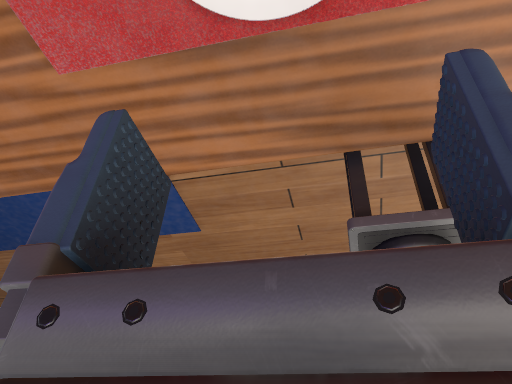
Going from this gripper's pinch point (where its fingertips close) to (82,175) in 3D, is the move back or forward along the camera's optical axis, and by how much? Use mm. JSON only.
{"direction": "back", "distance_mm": 22}

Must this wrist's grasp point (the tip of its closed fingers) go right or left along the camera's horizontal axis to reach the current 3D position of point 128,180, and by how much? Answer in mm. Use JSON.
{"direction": "left", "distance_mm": 48}

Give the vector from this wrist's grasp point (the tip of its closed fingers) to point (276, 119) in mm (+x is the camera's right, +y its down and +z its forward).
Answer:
(24, -96, 499)

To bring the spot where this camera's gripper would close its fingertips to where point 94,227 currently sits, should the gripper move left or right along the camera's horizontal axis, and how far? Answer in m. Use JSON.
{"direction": "left", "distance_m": 0.051}

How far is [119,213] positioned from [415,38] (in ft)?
1.682

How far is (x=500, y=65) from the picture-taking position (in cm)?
53.8

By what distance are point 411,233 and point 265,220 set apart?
1.581 m

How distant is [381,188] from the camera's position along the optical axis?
6.265 ft

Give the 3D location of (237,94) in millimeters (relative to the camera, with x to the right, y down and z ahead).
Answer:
(-28, -148, 594)

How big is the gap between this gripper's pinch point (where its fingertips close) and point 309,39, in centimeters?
43.6

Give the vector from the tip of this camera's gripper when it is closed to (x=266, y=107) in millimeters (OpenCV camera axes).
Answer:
(7, -111, 482)

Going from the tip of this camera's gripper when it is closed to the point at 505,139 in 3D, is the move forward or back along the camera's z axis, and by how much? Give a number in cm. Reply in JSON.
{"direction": "back", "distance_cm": 4.7}

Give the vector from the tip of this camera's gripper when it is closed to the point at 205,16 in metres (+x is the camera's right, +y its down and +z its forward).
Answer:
(-0.073, -0.201, 0.365)

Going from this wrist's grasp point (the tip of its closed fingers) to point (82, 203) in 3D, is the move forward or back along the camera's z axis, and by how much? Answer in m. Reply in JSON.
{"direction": "back", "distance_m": 0.028}

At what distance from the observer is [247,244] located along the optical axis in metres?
2.363

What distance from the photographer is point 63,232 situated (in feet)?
0.315

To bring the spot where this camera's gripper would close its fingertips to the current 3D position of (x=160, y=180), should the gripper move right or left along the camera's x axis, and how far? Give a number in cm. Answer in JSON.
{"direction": "left", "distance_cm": 4.4}

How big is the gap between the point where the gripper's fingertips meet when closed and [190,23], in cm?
43.1

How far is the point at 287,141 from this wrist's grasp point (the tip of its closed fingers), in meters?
0.541

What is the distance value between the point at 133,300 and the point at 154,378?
0.049ft
